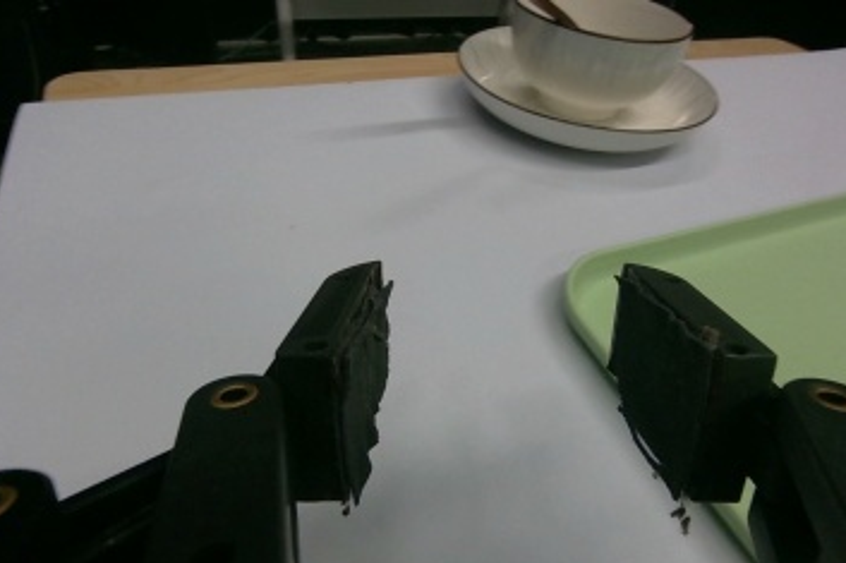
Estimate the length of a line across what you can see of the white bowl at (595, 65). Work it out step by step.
True size: about 10.1 cm
Edge pixels: (516, 59), (681, 59)
Apparent size = 681 - 516 = 165 px
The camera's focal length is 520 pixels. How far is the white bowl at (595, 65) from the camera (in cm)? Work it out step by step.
Depth = focal length * true size / apparent size = 520 * 10.1 / 165 = 31.8 cm
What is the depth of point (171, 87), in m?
0.386
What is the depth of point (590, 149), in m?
0.317
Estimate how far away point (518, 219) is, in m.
0.280
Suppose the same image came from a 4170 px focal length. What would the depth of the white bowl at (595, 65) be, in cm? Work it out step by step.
Depth = focal length * true size / apparent size = 4170 * 10.1 / 165 = 255.3 cm
